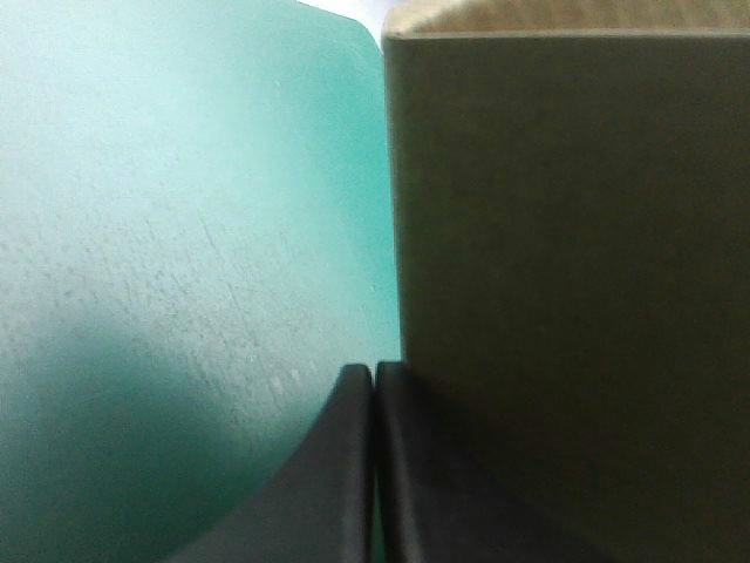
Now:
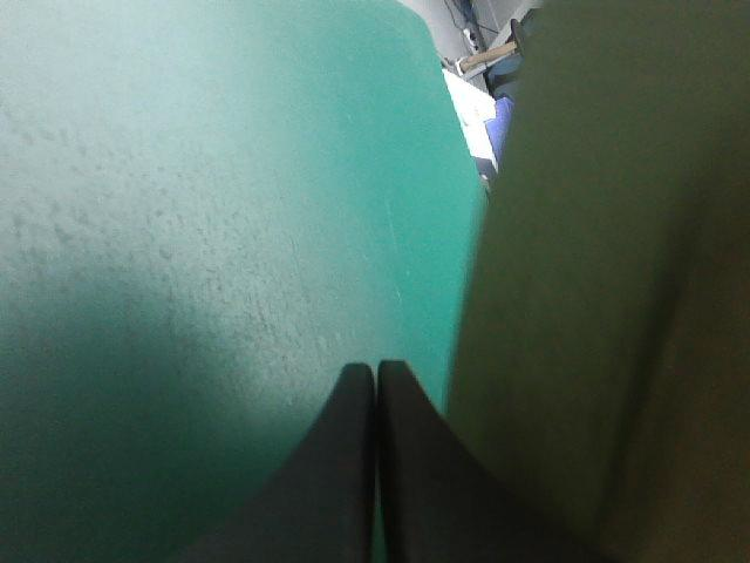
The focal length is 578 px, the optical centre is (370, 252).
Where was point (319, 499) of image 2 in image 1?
on the gripper
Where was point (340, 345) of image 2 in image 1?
[297, 383]
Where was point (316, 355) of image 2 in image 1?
[272, 399]
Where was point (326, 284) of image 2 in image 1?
[275, 322]
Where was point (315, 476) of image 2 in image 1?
on the gripper
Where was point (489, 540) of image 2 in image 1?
on the gripper
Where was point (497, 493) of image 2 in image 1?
on the gripper
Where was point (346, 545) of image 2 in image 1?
on the gripper
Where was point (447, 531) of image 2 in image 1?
on the gripper
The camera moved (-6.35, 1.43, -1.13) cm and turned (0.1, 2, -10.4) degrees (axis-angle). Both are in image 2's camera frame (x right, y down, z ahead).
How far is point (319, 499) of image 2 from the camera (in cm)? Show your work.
In image 1: it moves with the camera, so can't triangulate
Estimated depth ≈ 7.1 cm
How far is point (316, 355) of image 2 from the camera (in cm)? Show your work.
In image 1: (272, 399)
Lens distortion: small
With the camera's turn undone = (272, 399) rotated by (-0.1, -2, 10.4) degrees = (226, 379)
Shift in x = 226 − 316 = -90 px
Pixels from centre = 226 − 370 = -144 px
Depth = (focal length × move right − pixels from centre × move ahead) / shift = (578 × (-6.35) − (-144) × (-1.13)) / (-90) = (-3670.3 − 162.72) / (-90) = -3833.02 / (-90) = 42.6 cm
